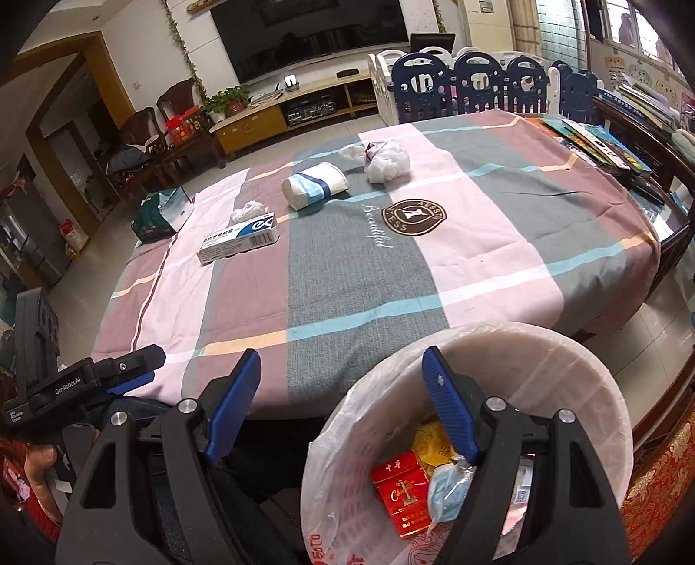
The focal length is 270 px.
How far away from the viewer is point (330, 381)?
8.80 inches

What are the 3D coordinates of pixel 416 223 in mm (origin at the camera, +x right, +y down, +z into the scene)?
(88, -72, 317)

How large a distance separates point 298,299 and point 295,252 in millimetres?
79

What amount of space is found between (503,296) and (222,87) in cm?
288.8

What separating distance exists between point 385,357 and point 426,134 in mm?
481

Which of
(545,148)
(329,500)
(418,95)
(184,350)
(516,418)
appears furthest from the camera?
(418,95)

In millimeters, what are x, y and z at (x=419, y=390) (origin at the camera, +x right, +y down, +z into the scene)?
(68, 98, 223)

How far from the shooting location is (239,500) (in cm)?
17.7

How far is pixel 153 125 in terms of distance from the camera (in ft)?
6.44

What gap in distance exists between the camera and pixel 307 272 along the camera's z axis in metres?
0.31

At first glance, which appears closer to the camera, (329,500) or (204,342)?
(329,500)

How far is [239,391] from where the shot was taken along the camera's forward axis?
0.10 m

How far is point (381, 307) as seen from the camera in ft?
0.83

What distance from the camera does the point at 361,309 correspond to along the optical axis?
260 millimetres

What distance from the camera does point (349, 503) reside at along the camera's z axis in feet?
0.61

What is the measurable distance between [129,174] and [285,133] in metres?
1.71

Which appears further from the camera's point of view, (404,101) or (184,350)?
(404,101)

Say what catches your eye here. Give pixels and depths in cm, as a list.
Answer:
- lined white trash bin [564,360]: 16.7 cm
- tipped paper cup [314,185]: 38.0 cm
- crumpled white bag [386,160]: 35.5 cm
- crumpled tissue [247,212]: 38.1 cm
- green tissue box [160,213]: 45.1 cm
